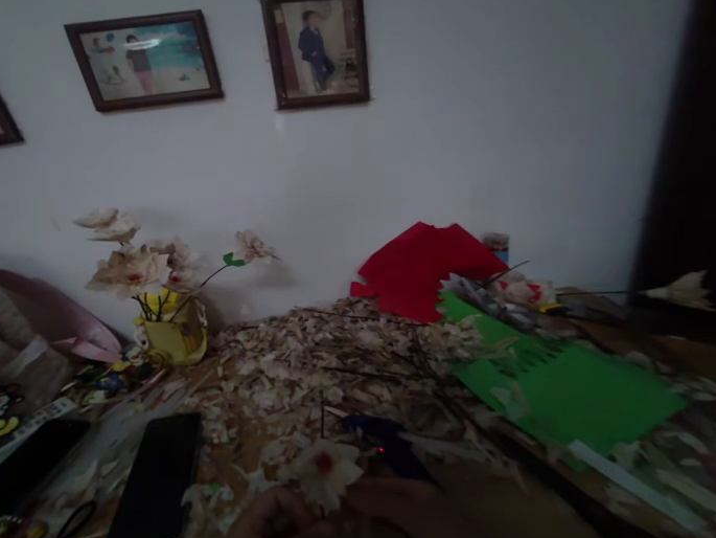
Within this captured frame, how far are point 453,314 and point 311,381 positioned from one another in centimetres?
30.5

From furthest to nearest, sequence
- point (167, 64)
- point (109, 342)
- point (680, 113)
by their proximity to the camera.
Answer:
point (680, 113) → point (109, 342) → point (167, 64)

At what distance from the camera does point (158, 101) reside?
1.382 ft

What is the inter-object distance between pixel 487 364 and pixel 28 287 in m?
0.78

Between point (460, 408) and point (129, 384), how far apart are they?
48.3 centimetres

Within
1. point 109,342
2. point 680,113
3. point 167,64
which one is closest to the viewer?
point 167,64

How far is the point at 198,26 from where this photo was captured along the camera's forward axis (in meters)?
0.39

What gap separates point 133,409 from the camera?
0.45 meters

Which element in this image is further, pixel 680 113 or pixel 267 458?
pixel 680 113

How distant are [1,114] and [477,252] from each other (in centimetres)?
88.4

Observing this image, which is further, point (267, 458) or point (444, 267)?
point (444, 267)

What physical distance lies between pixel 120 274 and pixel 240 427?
0.999 ft

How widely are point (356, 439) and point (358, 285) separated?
0.33 meters

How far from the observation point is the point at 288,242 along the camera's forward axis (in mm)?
619

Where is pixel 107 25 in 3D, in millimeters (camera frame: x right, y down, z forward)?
(-353, -466, 349)

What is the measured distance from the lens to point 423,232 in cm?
68.0

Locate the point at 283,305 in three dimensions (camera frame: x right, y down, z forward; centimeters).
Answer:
(-15.7, 9.7, 67.7)

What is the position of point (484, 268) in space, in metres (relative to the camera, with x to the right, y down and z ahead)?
(0.240, -0.009, 0.728)

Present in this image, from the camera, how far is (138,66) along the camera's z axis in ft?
1.27

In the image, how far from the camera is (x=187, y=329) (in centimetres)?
52.8

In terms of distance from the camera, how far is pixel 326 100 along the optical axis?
49.6cm

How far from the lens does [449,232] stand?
0.69m
